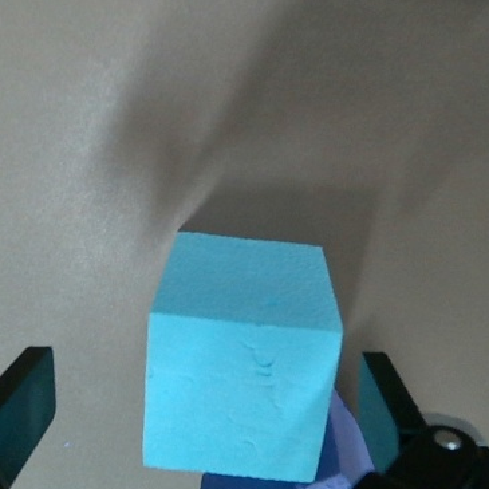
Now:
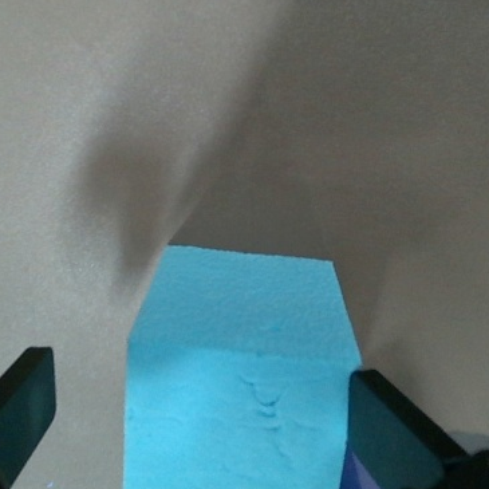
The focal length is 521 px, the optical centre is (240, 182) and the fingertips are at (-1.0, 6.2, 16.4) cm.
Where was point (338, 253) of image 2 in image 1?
[326, 239]
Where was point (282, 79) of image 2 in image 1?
[276, 89]
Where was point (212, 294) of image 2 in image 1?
[218, 274]
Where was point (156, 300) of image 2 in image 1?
[171, 279]
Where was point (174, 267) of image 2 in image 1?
[185, 251]
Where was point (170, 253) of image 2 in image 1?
[181, 239]
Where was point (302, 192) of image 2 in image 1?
[295, 185]
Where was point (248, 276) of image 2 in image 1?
[249, 259]
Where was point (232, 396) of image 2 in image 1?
[235, 359]
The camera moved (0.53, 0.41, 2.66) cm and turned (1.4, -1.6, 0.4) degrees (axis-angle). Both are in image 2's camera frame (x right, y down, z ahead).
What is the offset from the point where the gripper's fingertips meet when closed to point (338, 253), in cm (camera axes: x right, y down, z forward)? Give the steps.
Same point in image 1: (326, 239)
Lens distortion: small
Without the rotation = (326, 239) rotated by (-1.4, 1.6, -0.4) degrees = (342, 252)
Disparity in x = 342 - 338 = 4 px, too small to triangulate
Depth by eye: about 18.2 cm
Right of the camera = (x - centre x) * depth / focal length = (338 - 240) * 18.2 / 521 = 3.4 cm
Down from the camera = (y - centre y) * depth / focal length = (253 - 182) * 18.2 / 521 = 2.5 cm
From the fingertips = (right, down, depth) - fingertips = (3.4, 2.5, 18.2) - (-1.0, 6.2, 16.4) = (4.4, -3.7, 1.8) cm
Between the fingers? no
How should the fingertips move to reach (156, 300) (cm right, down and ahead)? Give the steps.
Same point in image 1: (171, 279)
Lens distortion: small
Without the rotation = (171, 279) rotated by (-1.4, 1.6, -0.4) degrees = (186, 292)
Disparity in x = 186 - 156 = 30 px
Pixels from centre = 186 - 240 = -54 px
Depth = (focal length * move right - pixels from centre * move ahead) / disparity = (521 * 0.53 - (-54) * 2.66) / 30 = (276.13 - (-143.64)) / 30 = 419.77 / 30 = 14.0 cm
Right of the camera = (x - centre x) * depth / focal length = (156 - 240) * 14.0 / 521 = -2.3 cm
Down from the camera = (y - centre y) * depth / focal length = (300 - 182) * 14.0 / 521 = 3.2 cm
From the fingertips = (right, down, depth) - fingertips = (-2.3, 3.2, 14.0) - (-1.0, 6.2, 16.4) = (-1.3, -3.0, -2.4) cm
Between the fingers? no
